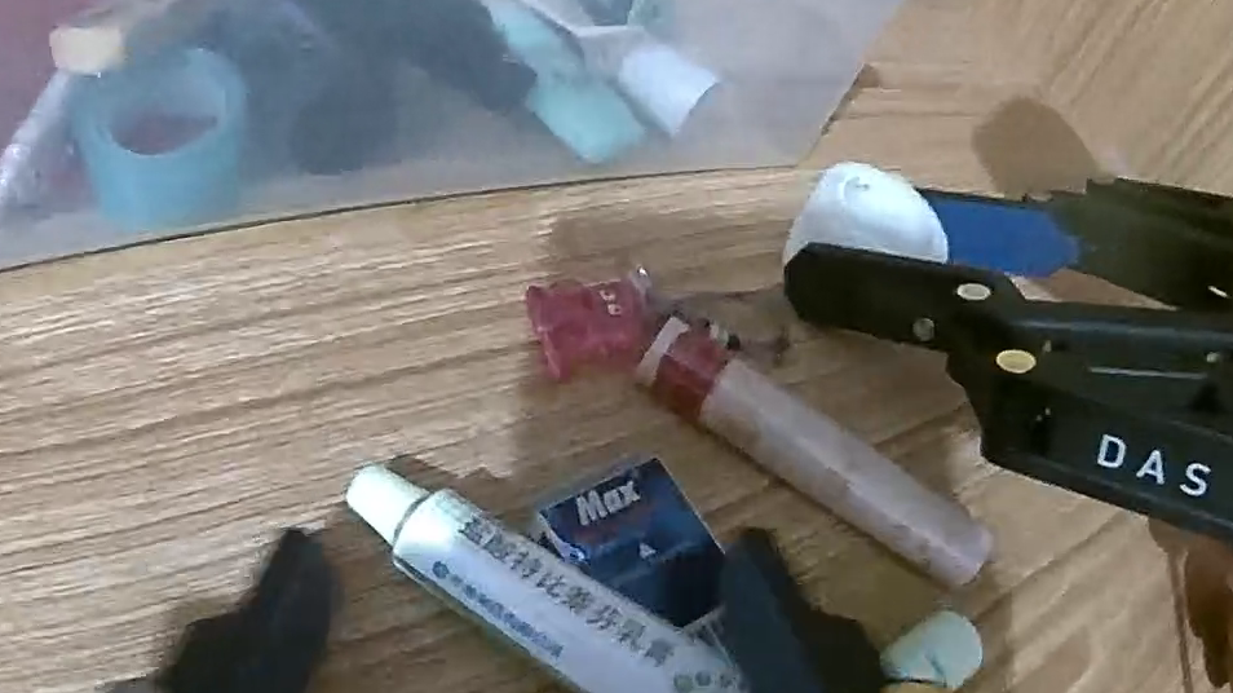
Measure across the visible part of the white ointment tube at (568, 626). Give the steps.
True size ≈ 1.5 cm
Opposite edges: (541, 665), (599, 583)
Apparent size = √((599 - 541)² + (665 - 583)²) = 100 px
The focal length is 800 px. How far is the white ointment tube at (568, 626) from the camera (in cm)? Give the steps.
Distance = focal length × true size / apparent size = 800 × 1.5 / 100 = 12.0 cm
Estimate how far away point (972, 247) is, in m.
0.182
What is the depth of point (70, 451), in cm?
12.7
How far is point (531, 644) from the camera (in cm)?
11.1
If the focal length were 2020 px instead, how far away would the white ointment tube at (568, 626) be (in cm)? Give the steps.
Distance = focal length × true size / apparent size = 2020 × 1.5 / 100 = 30.3 cm
